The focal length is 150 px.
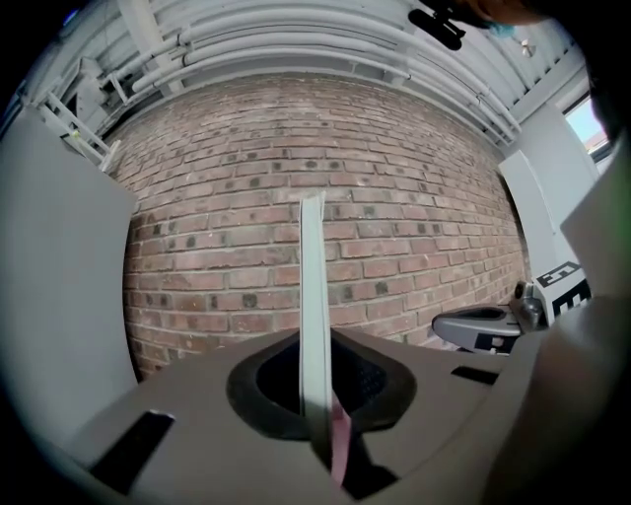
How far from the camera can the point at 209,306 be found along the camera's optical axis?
1.130ft

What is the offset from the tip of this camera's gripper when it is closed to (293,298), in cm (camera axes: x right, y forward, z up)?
(-6.2, 26.1, -6.2)

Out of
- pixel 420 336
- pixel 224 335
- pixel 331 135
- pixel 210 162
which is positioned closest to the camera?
pixel 224 335

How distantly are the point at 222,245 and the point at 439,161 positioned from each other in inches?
39.76

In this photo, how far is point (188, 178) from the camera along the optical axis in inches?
16.03

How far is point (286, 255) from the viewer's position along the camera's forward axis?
0.39 meters

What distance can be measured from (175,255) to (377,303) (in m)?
0.62

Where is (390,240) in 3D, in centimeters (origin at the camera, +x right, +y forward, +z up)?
(23.6, 42.9, 4.0)

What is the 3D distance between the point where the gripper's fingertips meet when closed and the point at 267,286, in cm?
29.3

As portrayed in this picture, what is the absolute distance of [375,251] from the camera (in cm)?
41.6

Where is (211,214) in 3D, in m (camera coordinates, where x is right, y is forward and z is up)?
(-0.310, 0.392, 0.117)

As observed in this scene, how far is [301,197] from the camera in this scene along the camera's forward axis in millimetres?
425

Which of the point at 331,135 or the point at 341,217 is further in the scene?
the point at 331,135

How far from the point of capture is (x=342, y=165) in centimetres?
46.6

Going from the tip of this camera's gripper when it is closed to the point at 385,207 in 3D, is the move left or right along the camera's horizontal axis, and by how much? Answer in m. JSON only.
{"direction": "right", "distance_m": 0.227}

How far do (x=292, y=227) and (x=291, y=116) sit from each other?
0.52m

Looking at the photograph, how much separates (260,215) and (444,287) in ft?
2.14

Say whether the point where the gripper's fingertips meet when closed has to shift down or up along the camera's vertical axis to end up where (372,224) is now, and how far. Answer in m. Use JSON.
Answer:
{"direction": "up", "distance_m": 0.141}

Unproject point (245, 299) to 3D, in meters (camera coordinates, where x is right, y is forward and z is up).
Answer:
(-0.180, 0.359, -0.120)

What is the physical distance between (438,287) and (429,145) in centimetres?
73.3

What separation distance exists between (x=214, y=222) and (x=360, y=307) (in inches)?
18.98

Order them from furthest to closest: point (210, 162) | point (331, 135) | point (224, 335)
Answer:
point (331, 135)
point (210, 162)
point (224, 335)

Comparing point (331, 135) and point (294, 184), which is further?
point (331, 135)

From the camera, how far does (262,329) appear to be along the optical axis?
34.9 cm

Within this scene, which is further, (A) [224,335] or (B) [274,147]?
(B) [274,147]

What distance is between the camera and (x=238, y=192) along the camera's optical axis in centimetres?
41.2

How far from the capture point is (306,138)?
18.82 inches
